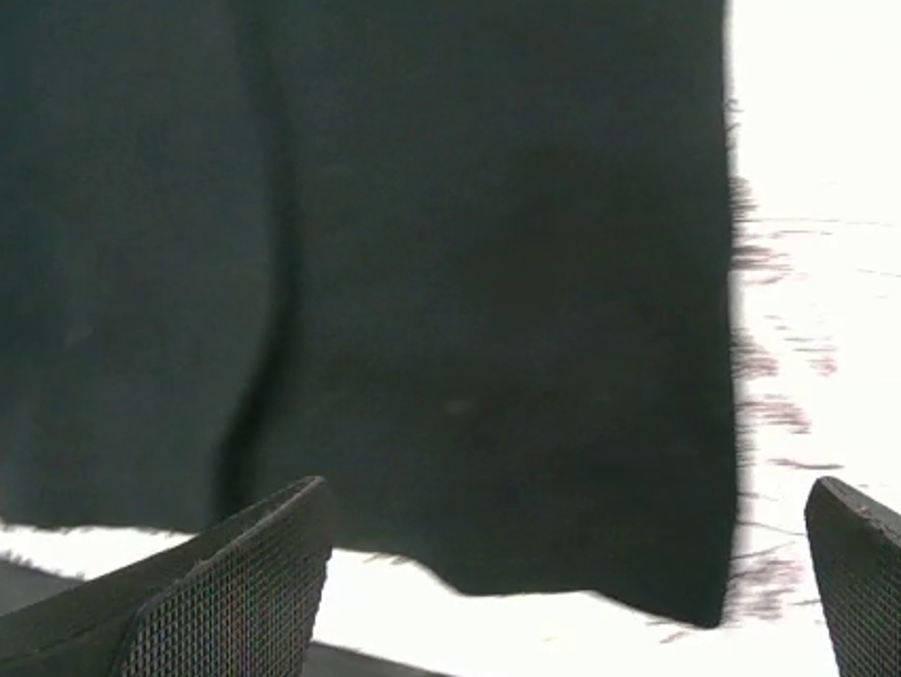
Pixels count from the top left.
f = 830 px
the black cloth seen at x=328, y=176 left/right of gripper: left
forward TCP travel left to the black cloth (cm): 9.8
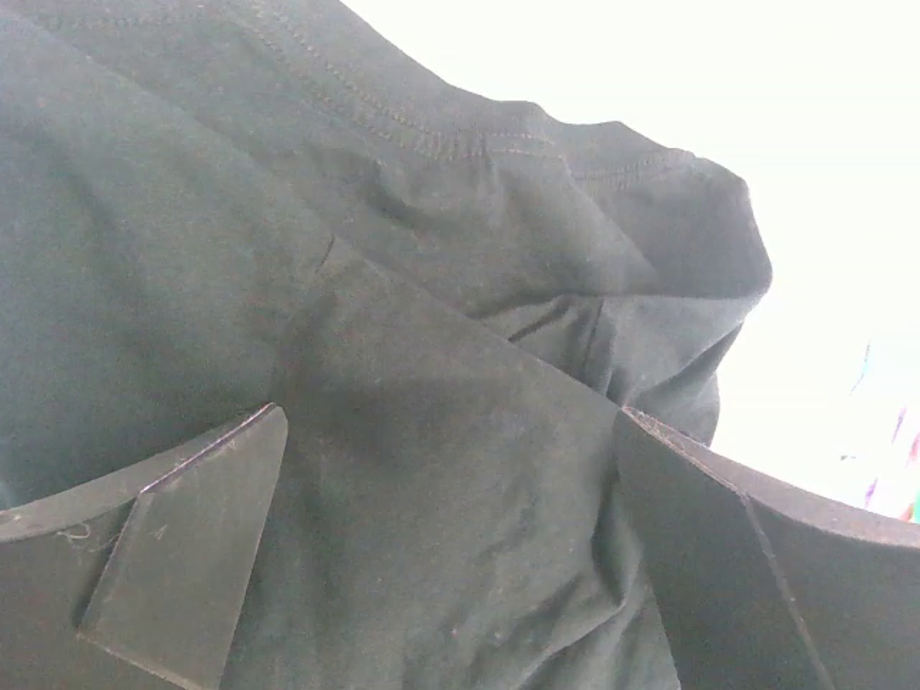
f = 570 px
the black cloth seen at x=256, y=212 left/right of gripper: left
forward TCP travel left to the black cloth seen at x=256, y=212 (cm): 3.2
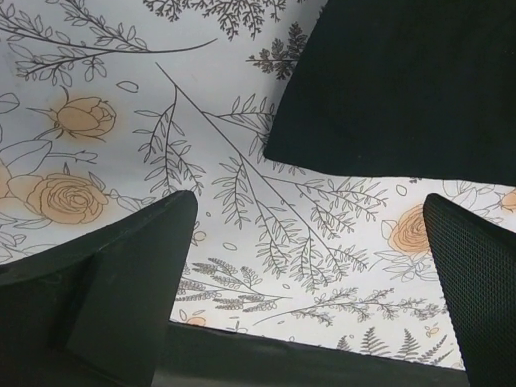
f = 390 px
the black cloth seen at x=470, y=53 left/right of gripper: right
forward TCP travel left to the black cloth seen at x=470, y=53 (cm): 5.1
